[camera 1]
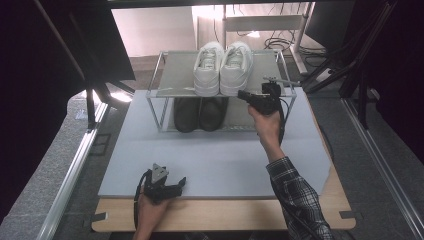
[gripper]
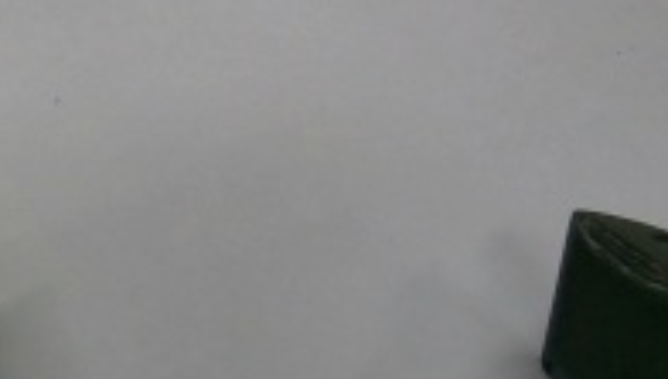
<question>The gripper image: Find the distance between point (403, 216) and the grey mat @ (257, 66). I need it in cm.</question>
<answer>roughly 4.1 cm</answer>
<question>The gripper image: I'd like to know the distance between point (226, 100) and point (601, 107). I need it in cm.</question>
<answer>roughly 6.8 cm</answer>
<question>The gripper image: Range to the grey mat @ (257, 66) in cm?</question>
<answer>roughly 14.1 cm</answer>
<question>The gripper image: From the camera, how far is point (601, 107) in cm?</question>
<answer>roughly 14.6 cm</answer>
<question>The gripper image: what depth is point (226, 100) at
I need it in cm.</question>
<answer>roughly 13.4 cm</answer>
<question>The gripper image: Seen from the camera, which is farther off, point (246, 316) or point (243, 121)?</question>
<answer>point (243, 121)</answer>
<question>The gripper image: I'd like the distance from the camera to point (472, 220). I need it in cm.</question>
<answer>roughly 12.5 cm</answer>
